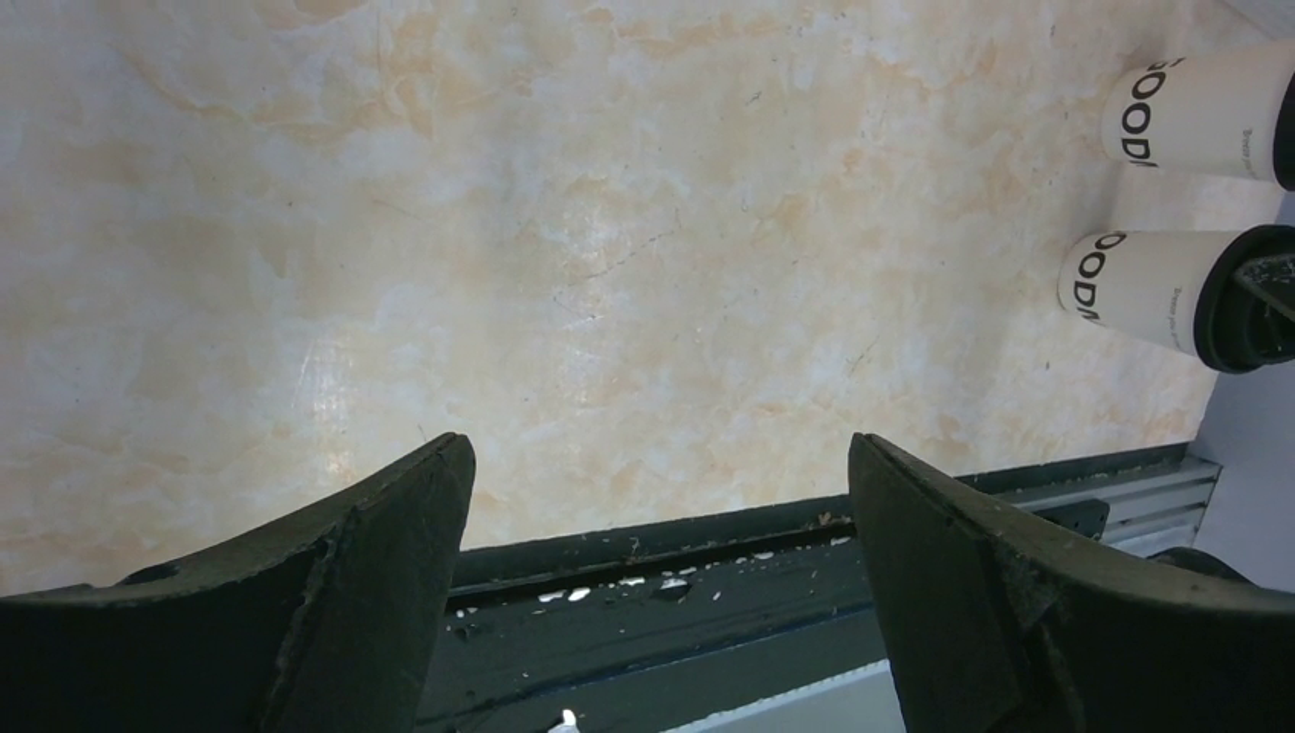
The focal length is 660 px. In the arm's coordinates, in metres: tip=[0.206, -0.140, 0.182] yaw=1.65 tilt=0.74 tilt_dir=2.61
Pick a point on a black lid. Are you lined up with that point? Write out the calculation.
Black lid: pixel (1243, 332)
Spot straight below the gripper: (481, 314)
Offset right in the image ≈ 0.417 m
Offset up in the image ≈ -0.026 m
Image right, in the arm's axes = (cos(yaw), sin(yaw)) = (cos(1.65), sin(1.65)) = (-0.079, 0.997)
Image up, in the arm's axes = (-sin(yaw), cos(yaw)) = (-0.997, -0.079)
Move = offset right · image right + offset up · image up = 0.417 · (-0.079, 0.997) + (-0.026) · (-0.997, -0.079) = (-0.007, 0.418) m
New position = tip + move = (0.206, -0.140) + (-0.007, 0.418) = (0.199, 0.278) m
Length of the move = √((-0.007)² + 0.418²) = 0.418 m
Lined up (within 0.02 m)? 0.418 ≥ 0.02, so no
